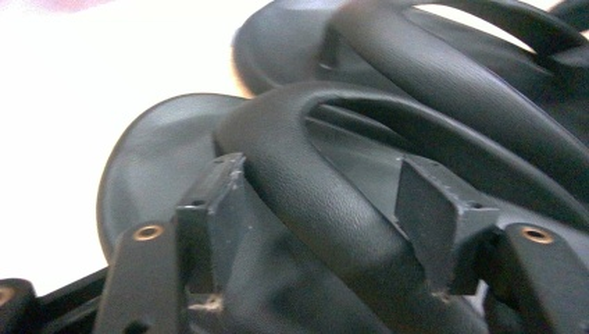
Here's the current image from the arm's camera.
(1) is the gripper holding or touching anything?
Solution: seems to be around a black sandal strap, can't tell if it's touching
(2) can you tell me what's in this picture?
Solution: a close-up of a pair of black flip-flop style sandals on a pale surface, with the dark gripper fingers around the strap of the nearer one.
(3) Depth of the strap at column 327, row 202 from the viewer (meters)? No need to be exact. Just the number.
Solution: 0.09
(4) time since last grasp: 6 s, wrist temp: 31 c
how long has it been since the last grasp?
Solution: 6 s
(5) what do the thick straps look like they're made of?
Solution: they look like smooth black rubber or a soft plastic.
